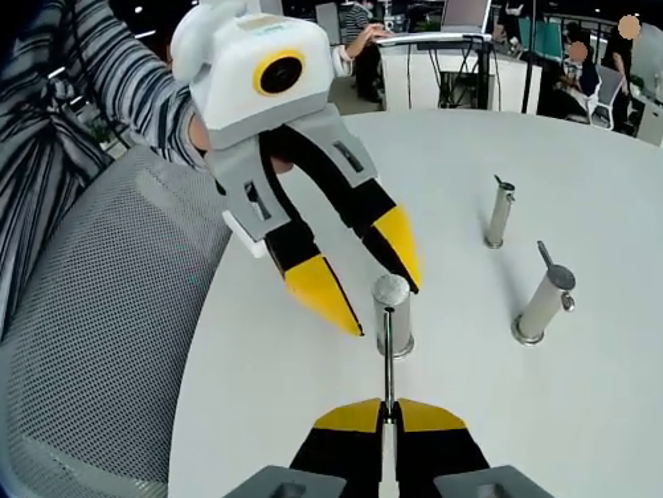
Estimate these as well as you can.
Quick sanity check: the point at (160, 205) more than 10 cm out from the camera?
yes
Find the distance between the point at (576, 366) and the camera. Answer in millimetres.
about 128 mm
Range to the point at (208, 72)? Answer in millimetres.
about 112 mm
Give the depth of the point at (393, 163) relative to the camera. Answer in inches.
about 14.1 in
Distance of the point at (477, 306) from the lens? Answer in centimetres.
about 18.6 cm
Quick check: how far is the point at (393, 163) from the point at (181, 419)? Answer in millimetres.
about 369 mm
